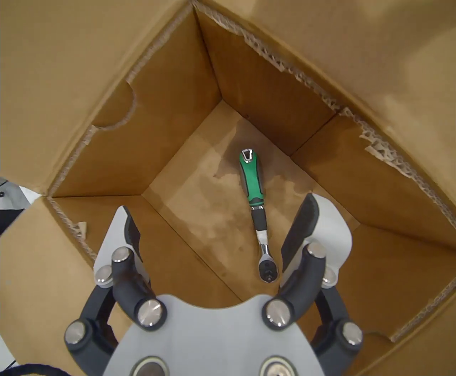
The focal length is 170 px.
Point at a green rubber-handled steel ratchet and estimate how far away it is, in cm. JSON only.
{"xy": [250, 167], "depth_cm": 25.1}
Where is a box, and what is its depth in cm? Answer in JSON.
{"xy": [138, 106], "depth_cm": 17.1}
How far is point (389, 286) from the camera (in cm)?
14.8
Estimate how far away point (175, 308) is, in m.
0.057
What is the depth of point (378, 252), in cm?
18.6
